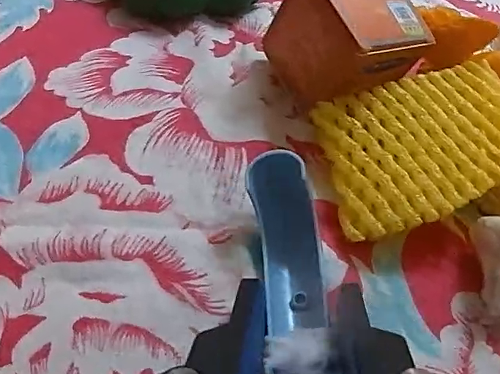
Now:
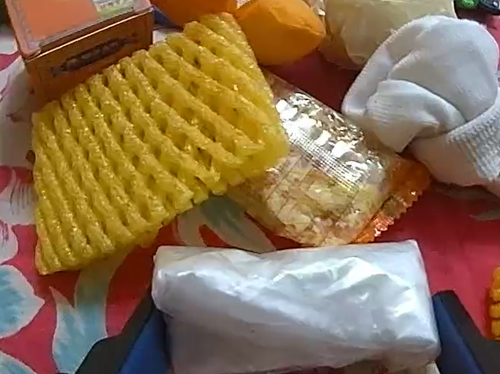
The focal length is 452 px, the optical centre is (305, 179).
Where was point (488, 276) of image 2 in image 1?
out of view
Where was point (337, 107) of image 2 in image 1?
out of view
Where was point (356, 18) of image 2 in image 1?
out of view
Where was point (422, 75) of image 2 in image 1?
out of view
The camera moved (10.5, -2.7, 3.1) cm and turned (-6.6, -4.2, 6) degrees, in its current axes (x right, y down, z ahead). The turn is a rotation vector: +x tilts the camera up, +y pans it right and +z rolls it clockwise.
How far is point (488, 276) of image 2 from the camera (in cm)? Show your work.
In image 1: out of view, so can't triangulate
Depth ≈ 14.2 cm
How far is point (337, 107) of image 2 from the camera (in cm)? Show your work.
In image 1: out of view, so can't triangulate
Depth ≈ 17.2 cm
